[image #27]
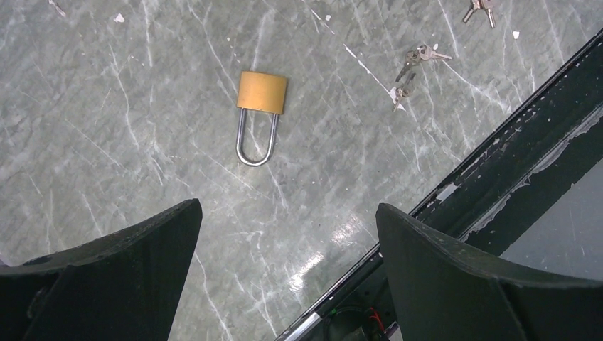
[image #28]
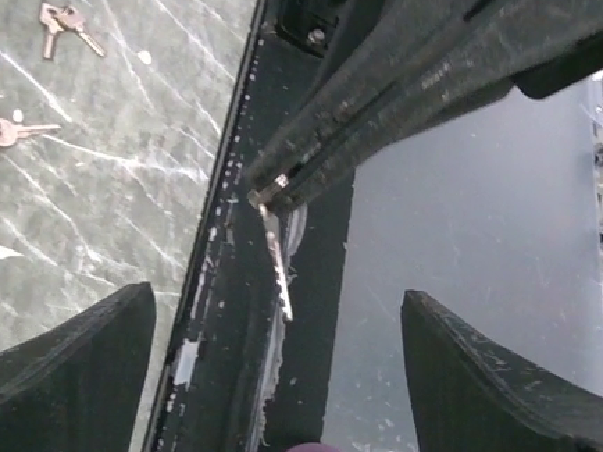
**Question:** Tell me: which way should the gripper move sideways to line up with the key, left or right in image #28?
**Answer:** left

